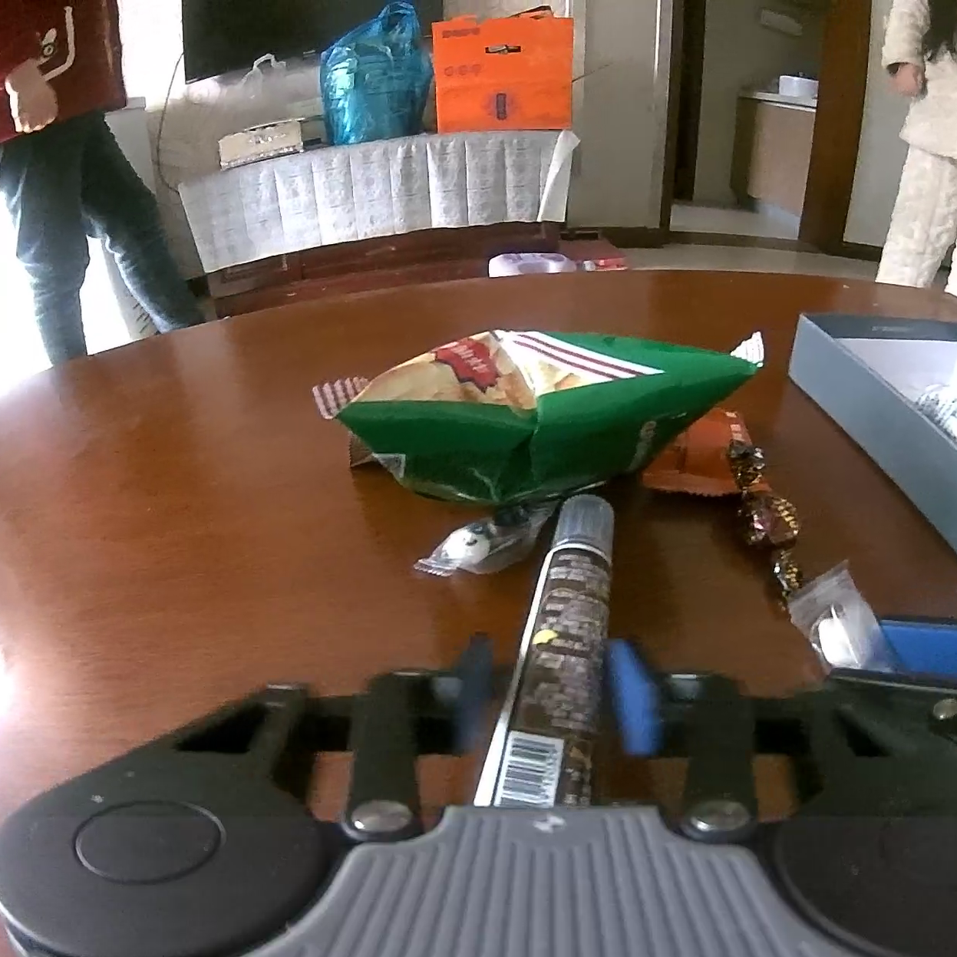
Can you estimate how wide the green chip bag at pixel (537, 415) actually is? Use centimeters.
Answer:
5.7 cm wide.
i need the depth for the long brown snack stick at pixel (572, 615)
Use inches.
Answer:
Its depth is about 6.3 in.
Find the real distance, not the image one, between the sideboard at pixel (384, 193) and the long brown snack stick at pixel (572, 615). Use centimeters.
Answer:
170.6 cm
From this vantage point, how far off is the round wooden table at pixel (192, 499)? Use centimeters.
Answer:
Roughly 23.1 cm from the viewpoint.
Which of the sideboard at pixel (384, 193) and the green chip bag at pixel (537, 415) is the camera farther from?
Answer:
The sideboard is farther.
